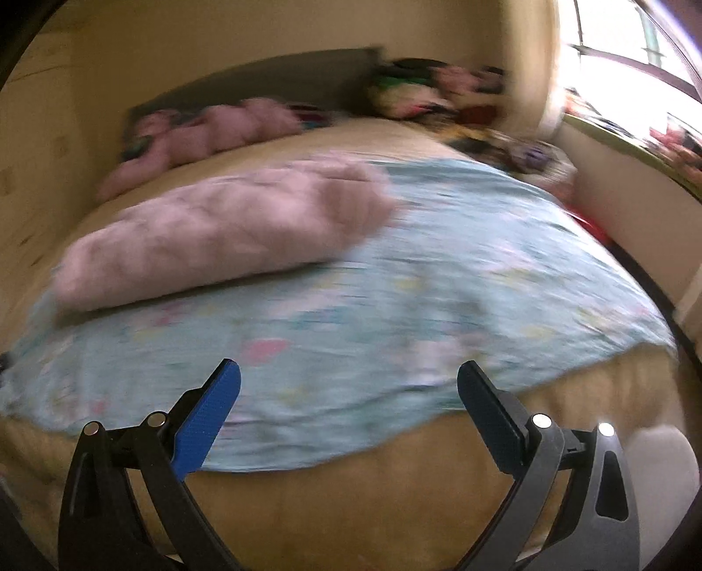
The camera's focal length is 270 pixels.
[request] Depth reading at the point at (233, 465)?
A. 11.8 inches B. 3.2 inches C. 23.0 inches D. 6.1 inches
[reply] D
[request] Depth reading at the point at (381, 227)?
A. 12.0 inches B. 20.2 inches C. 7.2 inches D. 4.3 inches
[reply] A
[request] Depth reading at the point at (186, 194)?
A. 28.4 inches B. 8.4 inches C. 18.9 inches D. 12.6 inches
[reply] D
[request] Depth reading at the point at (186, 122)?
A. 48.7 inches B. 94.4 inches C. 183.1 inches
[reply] A
